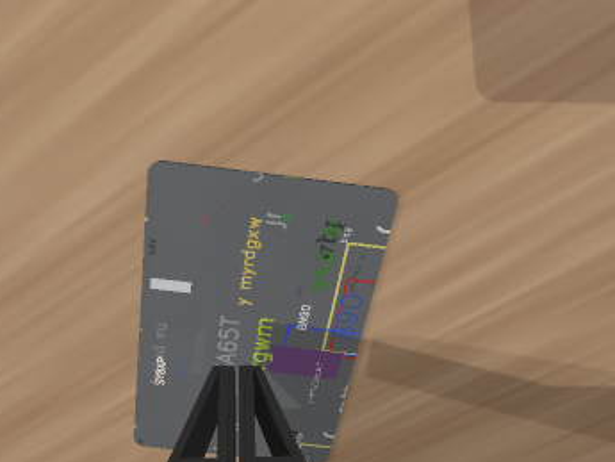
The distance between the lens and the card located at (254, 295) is 14.0 centimeters.
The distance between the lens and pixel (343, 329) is 14.6 centimeters.
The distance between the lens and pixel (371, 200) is 12.9 centimeters.
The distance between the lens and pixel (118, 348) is 14.6 centimeters.
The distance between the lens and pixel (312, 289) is 14.0 centimeters.
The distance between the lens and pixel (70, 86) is 11.3 centimeters.
